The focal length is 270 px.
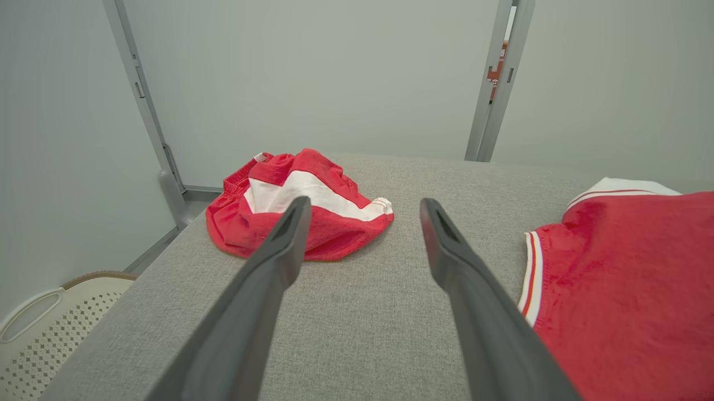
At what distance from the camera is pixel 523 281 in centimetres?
25.1

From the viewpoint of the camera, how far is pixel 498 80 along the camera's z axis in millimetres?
684

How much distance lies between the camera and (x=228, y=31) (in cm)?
69.5

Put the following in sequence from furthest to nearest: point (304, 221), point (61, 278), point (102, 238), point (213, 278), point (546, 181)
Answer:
point (102, 238) → point (61, 278) → point (546, 181) → point (213, 278) → point (304, 221)

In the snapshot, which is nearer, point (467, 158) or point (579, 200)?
point (579, 200)

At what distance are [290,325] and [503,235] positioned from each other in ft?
0.788

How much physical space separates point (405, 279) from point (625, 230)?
21.8 cm

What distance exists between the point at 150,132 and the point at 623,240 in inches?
34.67

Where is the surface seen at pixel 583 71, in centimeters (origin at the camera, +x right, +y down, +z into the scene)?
(55.7, -30.0, 64.4)

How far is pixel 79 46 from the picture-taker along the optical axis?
18.74 inches

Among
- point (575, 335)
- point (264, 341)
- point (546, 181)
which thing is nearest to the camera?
point (264, 341)

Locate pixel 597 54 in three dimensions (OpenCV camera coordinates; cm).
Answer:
(57.5, -33.4, 62.2)

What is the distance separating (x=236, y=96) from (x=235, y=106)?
0.098 feet

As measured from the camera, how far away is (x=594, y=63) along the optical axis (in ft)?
2.074

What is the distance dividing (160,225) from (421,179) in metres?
0.693

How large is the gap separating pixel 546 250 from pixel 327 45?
0.661m

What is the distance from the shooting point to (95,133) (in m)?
0.524

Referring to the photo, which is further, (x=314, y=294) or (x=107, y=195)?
(x=107, y=195)

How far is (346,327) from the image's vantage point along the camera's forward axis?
21.9 cm

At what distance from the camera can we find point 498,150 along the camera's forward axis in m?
0.770

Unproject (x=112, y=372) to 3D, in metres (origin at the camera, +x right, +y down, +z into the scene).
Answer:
(-0.183, 0.135, 0.191)

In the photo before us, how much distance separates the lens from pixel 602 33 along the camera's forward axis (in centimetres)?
60.0

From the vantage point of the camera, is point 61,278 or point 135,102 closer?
point 61,278
